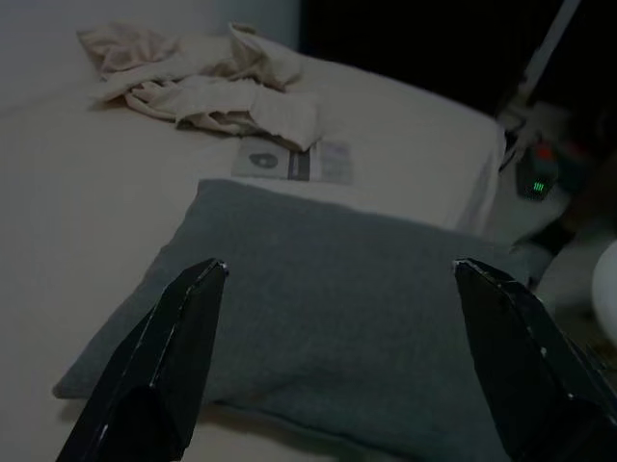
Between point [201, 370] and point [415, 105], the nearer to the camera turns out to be point [201, 370].
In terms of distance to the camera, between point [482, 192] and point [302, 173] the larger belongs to point [482, 192].
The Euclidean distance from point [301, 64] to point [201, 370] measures 822 mm.
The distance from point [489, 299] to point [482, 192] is 773 mm.
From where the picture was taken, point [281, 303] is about 331 mm away.
